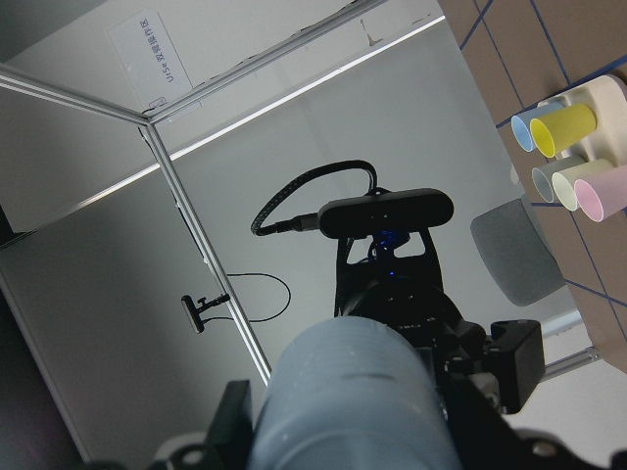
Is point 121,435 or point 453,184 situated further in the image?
point 121,435

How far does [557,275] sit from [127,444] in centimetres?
255.0

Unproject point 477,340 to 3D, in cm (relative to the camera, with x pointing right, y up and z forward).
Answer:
(8.5, -5.5, 23.9)

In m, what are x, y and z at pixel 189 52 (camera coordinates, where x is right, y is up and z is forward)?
(-0.694, 1.008, 2.511)

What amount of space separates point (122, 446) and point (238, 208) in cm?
162.9

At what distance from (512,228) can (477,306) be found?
0.67 metres

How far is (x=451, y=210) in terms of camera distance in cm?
29.5

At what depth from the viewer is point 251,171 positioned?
2511mm

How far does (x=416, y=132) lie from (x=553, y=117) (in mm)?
1644

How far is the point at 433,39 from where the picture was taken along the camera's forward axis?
7.646 feet

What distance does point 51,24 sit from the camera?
2.58 meters

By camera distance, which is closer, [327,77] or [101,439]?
[327,77]

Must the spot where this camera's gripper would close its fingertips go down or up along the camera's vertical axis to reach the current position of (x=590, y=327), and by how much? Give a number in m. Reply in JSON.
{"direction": "down", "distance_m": 0.203}

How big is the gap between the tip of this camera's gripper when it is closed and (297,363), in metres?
0.02

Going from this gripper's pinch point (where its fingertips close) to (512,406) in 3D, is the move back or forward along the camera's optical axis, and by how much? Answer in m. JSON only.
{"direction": "forward", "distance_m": 0.043}

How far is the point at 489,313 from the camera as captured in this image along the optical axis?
2410 mm

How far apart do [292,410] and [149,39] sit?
2809 mm

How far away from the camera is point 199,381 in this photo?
2647 mm

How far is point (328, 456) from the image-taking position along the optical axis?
121 millimetres

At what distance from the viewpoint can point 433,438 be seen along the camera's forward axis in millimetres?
121

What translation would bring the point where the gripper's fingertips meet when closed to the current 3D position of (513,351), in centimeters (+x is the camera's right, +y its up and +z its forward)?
(7.9, 0.4, 4.9)

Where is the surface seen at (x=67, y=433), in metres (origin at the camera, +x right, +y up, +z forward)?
(-1.568, -1.252, 2.860)

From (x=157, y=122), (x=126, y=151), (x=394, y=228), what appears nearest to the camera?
(x=394, y=228)

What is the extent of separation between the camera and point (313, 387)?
138 millimetres

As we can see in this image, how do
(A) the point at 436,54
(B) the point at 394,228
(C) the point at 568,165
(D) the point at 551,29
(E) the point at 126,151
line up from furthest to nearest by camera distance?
(E) the point at 126,151 > (A) the point at 436,54 > (C) the point at 568,165 > (D) the point at 551,29 > (B) the point at 394,228

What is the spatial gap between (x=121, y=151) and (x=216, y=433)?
8.923 feet
